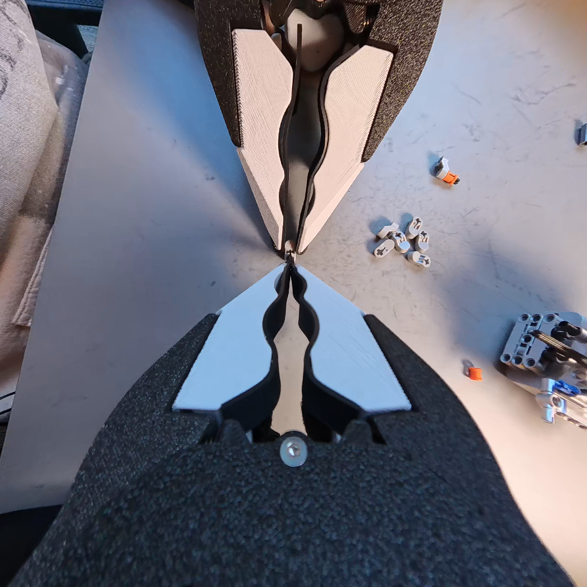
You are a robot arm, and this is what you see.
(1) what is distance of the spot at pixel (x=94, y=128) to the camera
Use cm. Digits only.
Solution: 16.3
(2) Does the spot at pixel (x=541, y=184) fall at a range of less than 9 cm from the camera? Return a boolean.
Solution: False
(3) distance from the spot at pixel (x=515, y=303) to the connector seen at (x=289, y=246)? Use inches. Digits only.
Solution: 6.9
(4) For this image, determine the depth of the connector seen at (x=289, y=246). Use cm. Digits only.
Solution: 16.7
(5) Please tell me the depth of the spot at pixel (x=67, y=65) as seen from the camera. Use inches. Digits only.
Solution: 7.3
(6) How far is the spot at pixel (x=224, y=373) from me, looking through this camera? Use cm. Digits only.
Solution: 7.3
